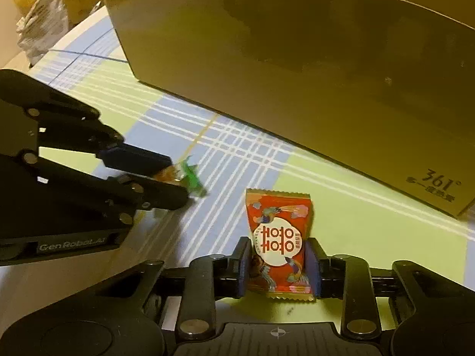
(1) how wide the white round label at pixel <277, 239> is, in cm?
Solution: 2.3 cm.
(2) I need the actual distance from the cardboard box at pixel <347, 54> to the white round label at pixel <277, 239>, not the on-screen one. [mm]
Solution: 100 mm.
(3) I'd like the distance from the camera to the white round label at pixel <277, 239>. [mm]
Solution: 142 mm.
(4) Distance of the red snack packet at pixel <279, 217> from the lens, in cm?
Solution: 15.1 cm.
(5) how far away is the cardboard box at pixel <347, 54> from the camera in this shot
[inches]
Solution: 5.2 in.
